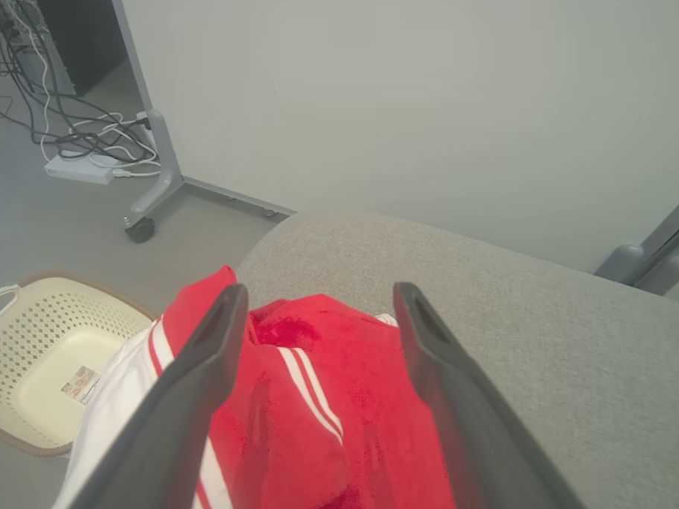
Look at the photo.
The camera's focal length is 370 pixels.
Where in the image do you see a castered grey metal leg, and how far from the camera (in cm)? (158, 188), 85.0 cm
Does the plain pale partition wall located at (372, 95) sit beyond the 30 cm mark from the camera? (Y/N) Y.
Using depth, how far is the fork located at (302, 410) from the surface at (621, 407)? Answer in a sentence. I can't see the fork here.
